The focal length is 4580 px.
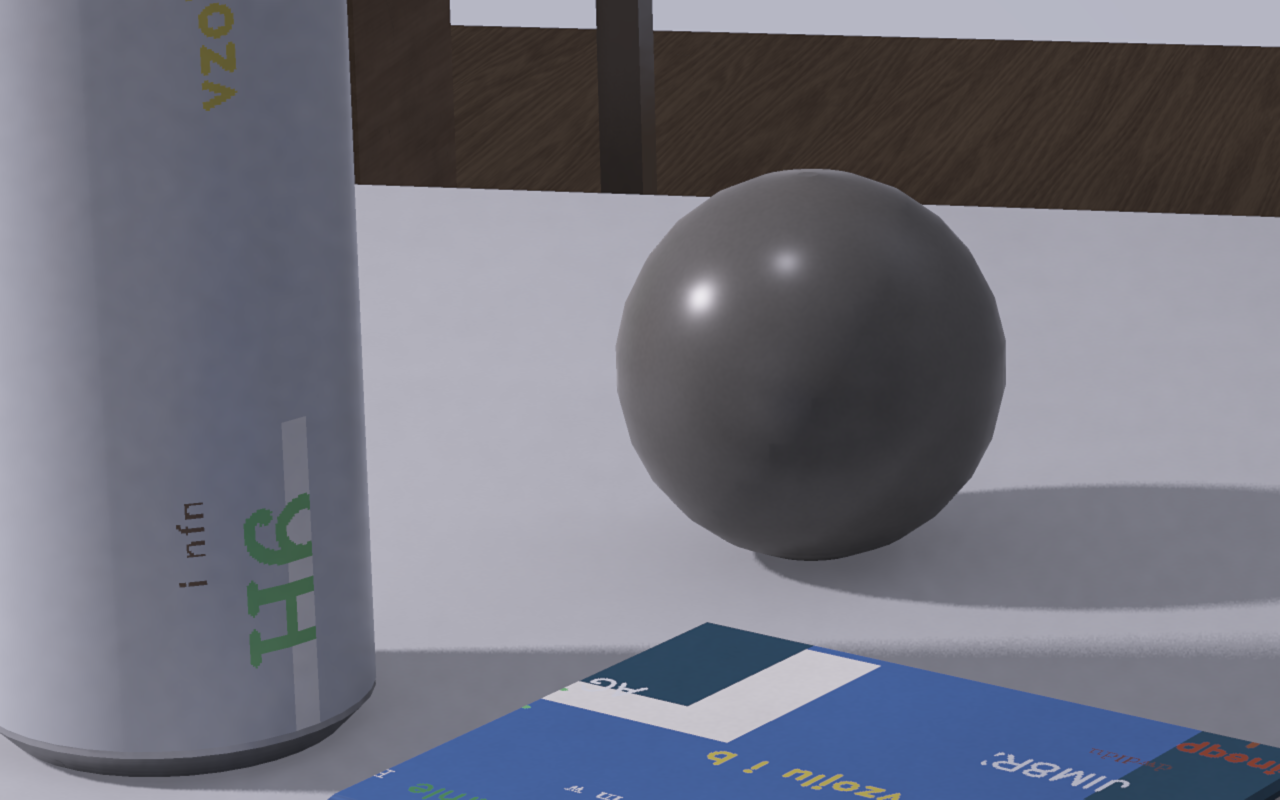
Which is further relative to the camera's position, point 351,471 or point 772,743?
point 351,471

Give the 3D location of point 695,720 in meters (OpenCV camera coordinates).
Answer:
(0.006, 0.037, 0.525)

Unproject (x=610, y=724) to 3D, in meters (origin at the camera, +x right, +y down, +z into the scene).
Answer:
(-0.003, 0.037, 0.525)

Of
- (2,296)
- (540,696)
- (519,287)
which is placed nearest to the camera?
(2,296)

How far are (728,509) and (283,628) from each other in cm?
8.8

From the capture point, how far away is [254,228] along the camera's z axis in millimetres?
571

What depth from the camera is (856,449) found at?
0.64 m

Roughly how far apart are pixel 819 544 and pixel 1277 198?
3721mm

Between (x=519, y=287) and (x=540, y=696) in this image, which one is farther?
(x=519, y=287)

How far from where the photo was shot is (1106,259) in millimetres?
833

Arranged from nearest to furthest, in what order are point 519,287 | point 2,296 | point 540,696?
point 2,296 < point 540,696 < point 519,287

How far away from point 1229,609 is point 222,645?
14.9cm

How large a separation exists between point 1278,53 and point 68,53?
4471 mm

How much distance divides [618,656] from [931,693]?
105 millimetres

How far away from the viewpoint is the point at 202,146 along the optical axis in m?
0.56

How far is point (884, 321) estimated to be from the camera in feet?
2.10

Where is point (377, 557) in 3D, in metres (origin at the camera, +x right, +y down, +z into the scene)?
(-0.039, 0.023, 0.676)

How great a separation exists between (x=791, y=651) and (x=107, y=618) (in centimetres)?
9.2

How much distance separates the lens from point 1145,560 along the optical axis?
66.5 centimetres

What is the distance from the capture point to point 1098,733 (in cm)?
51.8

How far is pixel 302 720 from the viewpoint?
1.940ft

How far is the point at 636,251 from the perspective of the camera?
84.8 cm

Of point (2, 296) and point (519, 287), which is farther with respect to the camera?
point (519, 287)
